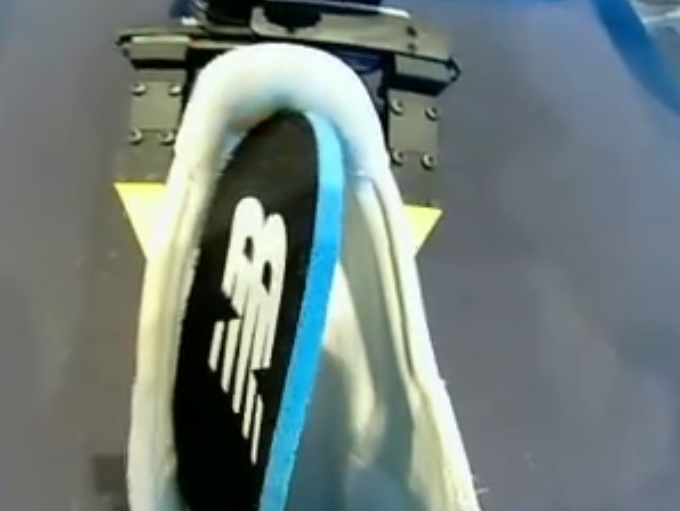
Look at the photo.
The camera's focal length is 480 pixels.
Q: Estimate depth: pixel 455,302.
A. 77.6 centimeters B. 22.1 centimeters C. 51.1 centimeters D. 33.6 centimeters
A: B
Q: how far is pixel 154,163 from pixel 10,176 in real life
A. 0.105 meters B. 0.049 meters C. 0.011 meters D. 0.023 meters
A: A
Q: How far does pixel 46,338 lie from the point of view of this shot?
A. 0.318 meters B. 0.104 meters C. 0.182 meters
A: C
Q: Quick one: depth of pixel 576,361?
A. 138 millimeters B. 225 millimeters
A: B
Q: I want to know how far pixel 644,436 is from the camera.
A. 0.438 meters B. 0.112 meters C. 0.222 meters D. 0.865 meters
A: C
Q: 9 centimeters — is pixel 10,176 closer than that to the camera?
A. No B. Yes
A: A
